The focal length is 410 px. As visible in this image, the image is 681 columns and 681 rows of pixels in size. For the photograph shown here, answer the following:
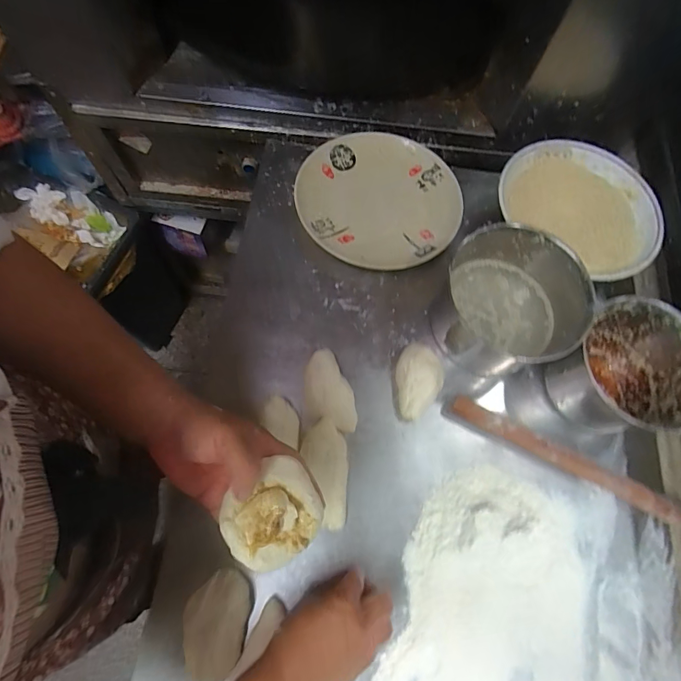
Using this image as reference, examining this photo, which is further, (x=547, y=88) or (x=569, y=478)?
(x=547, y=88)

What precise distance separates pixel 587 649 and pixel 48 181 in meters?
1.261

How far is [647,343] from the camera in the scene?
1.727 feet

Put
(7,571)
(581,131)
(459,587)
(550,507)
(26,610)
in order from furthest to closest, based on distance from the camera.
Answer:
(581,131) → (550,507) → (459,587) → (26,610) → (7,571)

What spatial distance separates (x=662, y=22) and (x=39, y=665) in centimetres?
108.7

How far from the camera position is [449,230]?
2.019 feet

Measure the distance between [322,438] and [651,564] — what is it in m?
0.419

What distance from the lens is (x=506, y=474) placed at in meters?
0.507

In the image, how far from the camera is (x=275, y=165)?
652 mm

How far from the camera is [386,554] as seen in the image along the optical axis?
46.9 cm

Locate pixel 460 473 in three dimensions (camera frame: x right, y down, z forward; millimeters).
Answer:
(149, 165, 504)

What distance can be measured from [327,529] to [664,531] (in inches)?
16.17

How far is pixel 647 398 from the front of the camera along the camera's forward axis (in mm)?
538

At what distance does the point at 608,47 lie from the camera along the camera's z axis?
0.558m

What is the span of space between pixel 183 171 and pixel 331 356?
58.9cm

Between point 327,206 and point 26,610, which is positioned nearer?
point 26,610

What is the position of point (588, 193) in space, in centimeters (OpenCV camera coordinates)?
(37.5, -22.3, 61.6)

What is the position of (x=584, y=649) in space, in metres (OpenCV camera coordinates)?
(0.268, 0.339, 0.448)

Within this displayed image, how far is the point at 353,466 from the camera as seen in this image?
502 mm

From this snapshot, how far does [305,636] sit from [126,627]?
41.78 inches

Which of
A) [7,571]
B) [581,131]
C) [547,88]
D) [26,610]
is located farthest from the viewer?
[581,131]

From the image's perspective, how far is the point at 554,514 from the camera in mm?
492
